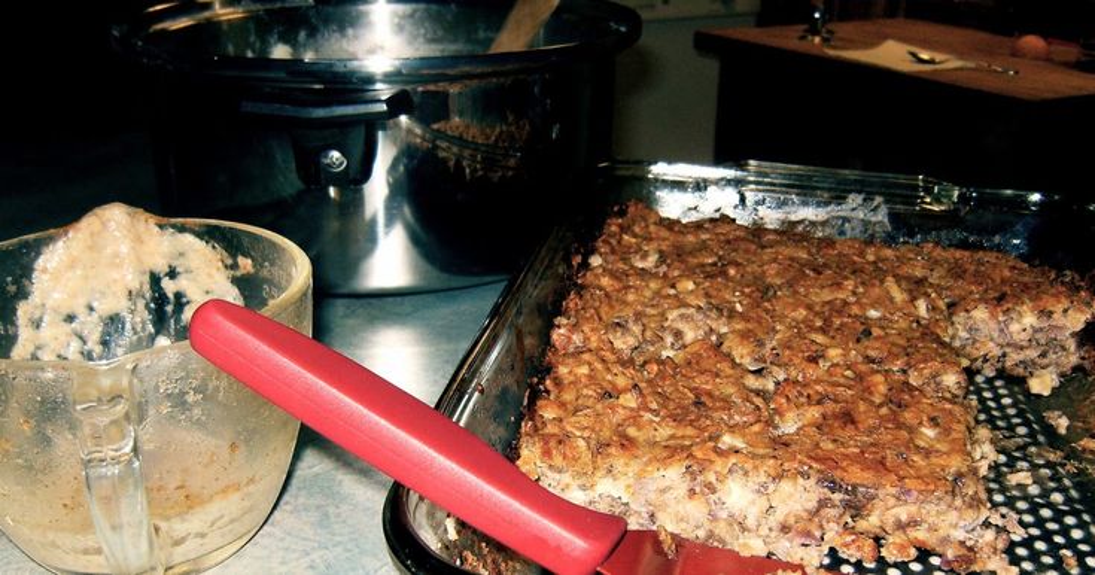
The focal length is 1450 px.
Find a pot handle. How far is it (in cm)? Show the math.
Position in the image: (335, 110)
Edge pixels: (240, 110), (413, 105)
Size in pixels = √((413 - 240)² + (110 - 105)²) = 173 px
Real size ≈ 11.0 cm
Distance = focal length × real size / size in pixels = 1450 × 11.0 / 173 = 92.2 cm
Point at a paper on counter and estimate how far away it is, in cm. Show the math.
Position in the image: (899, 57)
Edge pixels: (826, 51), (967, 63)
Size in pixels = √((967 - 826)² + (63 - 51)²) = 142 px
Real size ≈ 21.0 cm
Distance = focal length × real size / size in pixels = 1450 × 21.0 / 142 = 214.4 cm
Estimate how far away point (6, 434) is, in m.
0.706
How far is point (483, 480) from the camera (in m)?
0.672
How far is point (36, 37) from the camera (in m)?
1.742
